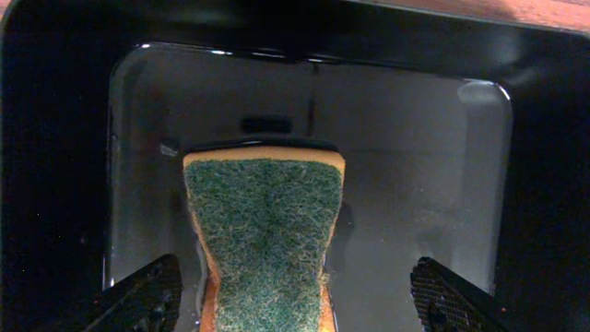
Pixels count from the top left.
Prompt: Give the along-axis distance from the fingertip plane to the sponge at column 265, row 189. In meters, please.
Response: 0.010

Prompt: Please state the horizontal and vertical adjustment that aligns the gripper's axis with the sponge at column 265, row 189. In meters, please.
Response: left by 0.009; up by 0.025

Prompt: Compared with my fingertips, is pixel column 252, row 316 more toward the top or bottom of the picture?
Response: bottom

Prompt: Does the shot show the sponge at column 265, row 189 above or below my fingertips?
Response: above

